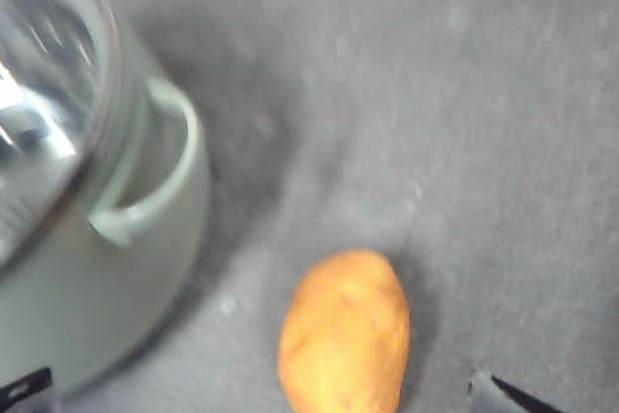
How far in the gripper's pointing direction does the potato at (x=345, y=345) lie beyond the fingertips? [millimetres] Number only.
123
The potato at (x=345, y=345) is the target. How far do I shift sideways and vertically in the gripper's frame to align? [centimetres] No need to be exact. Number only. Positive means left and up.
[-4, -6]
